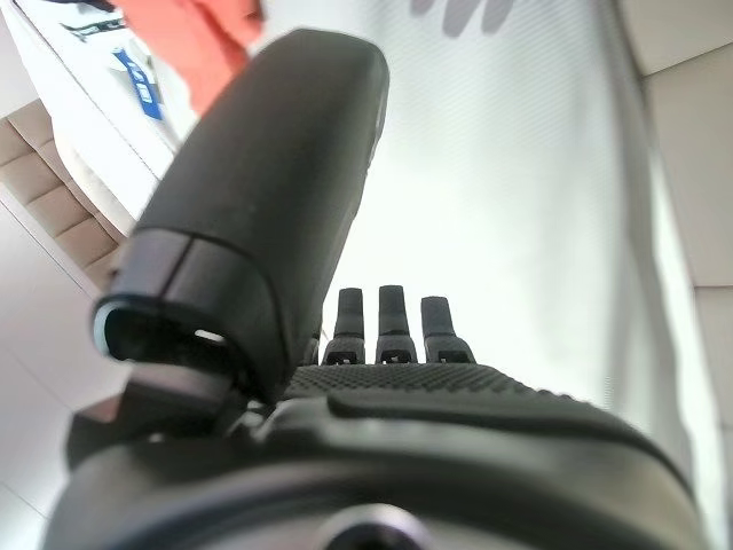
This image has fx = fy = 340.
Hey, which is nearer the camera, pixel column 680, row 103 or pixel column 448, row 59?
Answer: pixel column 448, row 59
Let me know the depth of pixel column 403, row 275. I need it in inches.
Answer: 14.5 inches
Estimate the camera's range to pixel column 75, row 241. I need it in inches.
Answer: 53.0 inches
